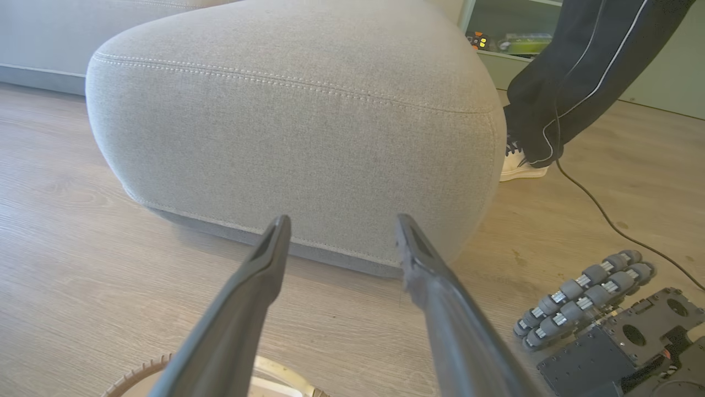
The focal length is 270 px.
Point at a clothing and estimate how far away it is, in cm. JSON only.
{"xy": [637, 23], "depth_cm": 47.5}
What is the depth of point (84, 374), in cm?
33.0
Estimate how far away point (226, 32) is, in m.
0.326
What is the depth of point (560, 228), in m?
0.669
